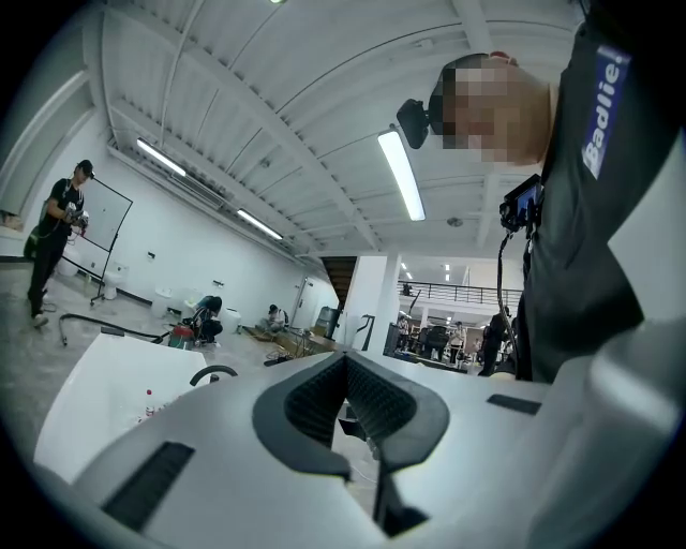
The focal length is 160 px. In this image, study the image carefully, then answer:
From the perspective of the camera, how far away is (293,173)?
2.18 m

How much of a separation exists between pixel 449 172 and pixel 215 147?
3383 millimetres

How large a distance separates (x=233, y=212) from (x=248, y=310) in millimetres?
2897

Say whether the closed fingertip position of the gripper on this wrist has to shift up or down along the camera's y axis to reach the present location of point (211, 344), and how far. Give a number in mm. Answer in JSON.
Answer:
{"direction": "down", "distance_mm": 1255}

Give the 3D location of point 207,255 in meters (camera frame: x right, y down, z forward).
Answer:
(-3.555, -0.478, 3.466)

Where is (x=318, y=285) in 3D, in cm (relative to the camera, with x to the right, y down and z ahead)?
(-84.4, 39.3, 535.4)

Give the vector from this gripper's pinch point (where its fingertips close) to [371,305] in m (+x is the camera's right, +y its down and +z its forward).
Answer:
(0.662, 0.710, 3.785)

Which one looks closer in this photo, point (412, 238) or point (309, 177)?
point (309, 177)

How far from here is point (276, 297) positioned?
5.27 m

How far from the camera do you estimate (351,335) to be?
11.456 feet

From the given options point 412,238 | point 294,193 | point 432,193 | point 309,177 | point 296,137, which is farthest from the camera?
point 412,238

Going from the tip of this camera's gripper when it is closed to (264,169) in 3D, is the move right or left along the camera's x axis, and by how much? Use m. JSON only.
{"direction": "left", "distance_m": 1.302}

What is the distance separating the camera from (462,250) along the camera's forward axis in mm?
2519

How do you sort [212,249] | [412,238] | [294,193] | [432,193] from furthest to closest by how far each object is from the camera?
[212,249]
[412,238]
[294,193]
[432,193]

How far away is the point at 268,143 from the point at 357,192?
57.13 inches

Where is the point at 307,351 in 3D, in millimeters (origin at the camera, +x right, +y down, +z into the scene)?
(-855, 1786, 3483)

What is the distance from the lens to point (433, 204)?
2.05m

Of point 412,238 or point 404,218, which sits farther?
point 412,238

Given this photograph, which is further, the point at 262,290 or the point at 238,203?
the point at 262,290

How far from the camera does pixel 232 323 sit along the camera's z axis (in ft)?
11.61

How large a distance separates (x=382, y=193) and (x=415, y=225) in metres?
0.90

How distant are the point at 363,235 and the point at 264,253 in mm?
3423

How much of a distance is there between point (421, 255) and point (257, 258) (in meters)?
4.53

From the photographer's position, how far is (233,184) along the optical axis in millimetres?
2530

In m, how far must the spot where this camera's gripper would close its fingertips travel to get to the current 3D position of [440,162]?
2.13

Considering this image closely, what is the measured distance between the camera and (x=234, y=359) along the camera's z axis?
2.22 m

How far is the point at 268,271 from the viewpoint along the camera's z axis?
16.349 feet
